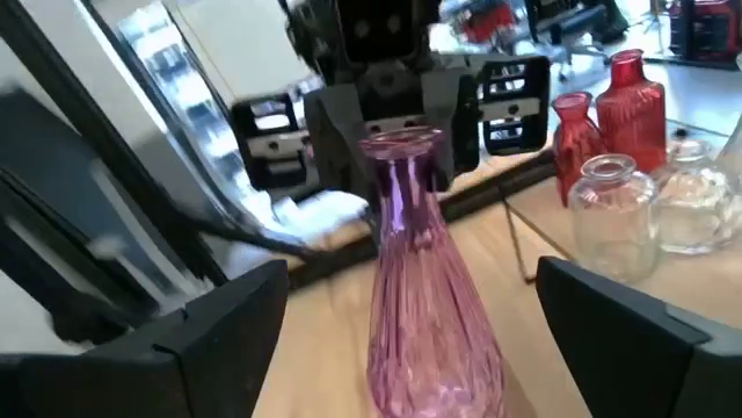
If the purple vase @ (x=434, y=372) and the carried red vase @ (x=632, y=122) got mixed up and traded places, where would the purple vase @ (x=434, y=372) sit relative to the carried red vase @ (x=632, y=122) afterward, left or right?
right
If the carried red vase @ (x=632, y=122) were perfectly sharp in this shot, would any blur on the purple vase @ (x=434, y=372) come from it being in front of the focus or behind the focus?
in front of the focus
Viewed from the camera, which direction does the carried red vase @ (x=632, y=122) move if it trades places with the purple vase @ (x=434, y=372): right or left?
left
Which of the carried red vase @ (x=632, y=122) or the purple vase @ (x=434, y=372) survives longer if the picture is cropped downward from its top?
the purple vase
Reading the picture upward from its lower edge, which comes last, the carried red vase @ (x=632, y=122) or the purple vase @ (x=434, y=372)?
the carried red vase
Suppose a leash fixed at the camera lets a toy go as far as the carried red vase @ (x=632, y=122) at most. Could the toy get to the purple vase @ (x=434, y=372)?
yes
